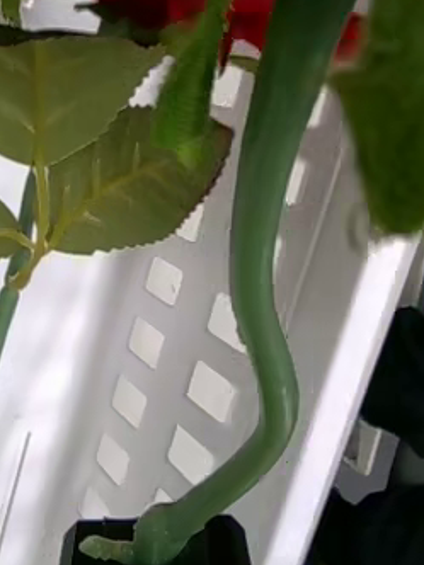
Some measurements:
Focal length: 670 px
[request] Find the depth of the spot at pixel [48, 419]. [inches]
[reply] 10.8 inches
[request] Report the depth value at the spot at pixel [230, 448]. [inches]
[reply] 8.8 inches
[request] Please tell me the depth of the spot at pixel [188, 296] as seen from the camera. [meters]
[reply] 0.243 meters
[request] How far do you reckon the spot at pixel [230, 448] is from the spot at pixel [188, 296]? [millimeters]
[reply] 54 millimeters
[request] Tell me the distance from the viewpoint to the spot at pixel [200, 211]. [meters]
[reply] 0.241 meters
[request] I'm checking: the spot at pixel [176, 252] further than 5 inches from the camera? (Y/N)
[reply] Y
